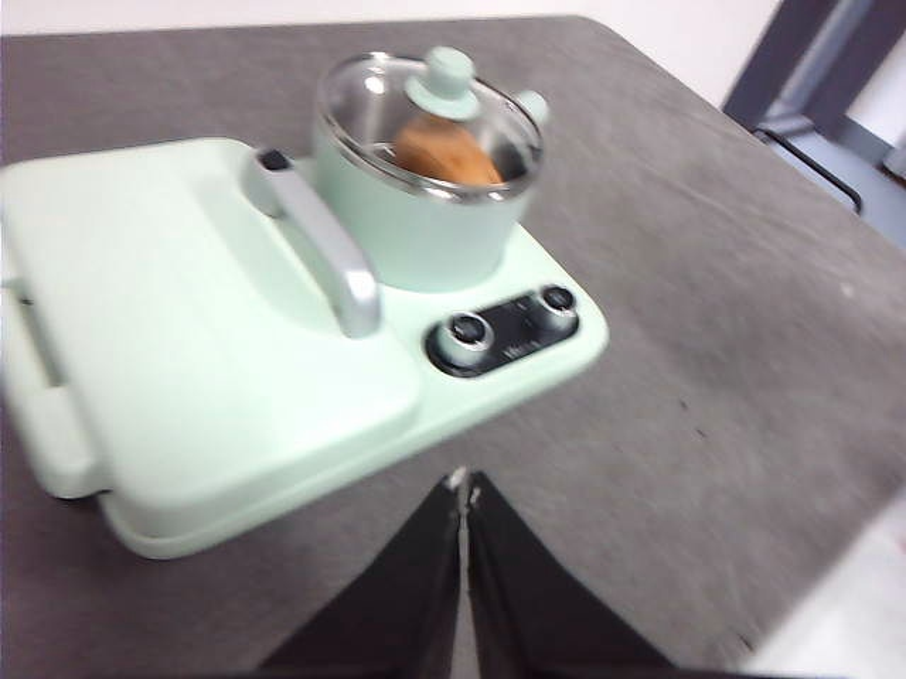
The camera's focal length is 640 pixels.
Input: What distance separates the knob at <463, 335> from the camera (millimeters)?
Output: Its depth is about 412 mm.
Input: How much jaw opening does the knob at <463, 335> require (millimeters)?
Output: I'd estimate 38 mm.
